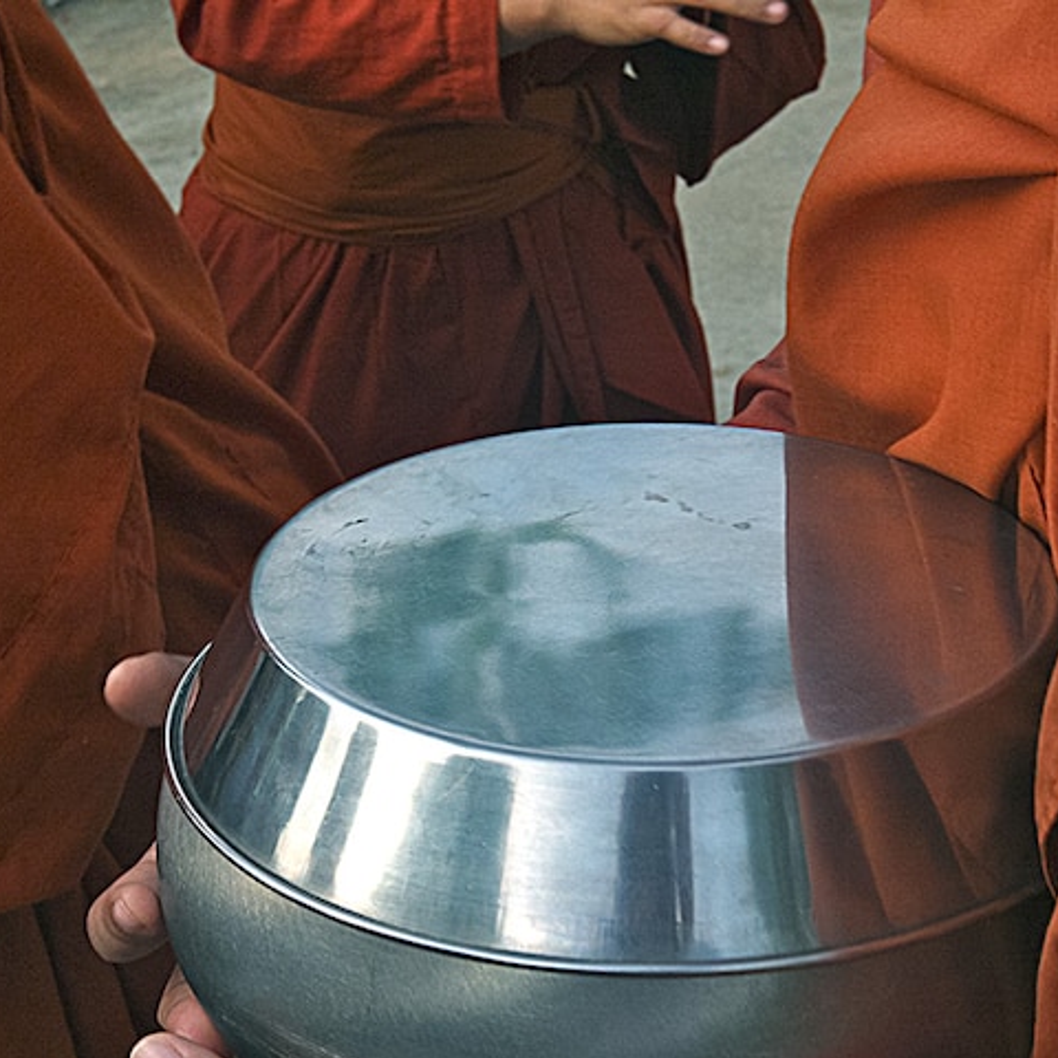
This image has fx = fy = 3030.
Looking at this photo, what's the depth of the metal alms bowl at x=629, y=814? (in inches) The metal alms bowl at x=629, y=814 sits about 28.5 inches away.
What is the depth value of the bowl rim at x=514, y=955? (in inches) Roughly 28.5 inches.
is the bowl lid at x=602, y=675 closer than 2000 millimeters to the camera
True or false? True
